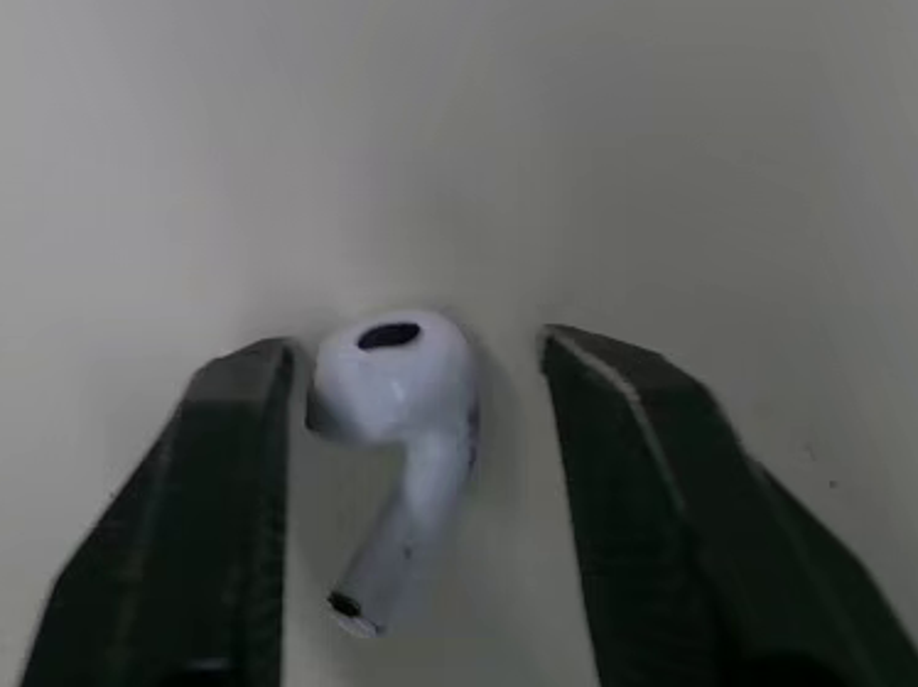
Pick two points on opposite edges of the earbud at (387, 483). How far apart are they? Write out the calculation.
Physical span ≈ 3.1 cm
Edge pixels: (378, 635), (399, 312)
Span in the image = √((399 - 378)² + (635 - 312)²) = 324 px
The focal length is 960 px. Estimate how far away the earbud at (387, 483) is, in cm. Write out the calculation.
Distance = focal length · physical span / span in the image = 960 · 3.1 / 324 = 9.2 cm
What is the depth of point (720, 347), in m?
0.096
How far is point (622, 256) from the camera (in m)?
0.096
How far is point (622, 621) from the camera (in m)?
0.075
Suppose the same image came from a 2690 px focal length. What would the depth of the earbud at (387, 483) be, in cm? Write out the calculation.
Distance = focal length · physical span / span in the image = 2690 · 3.1 / 324 = 25.7 cm
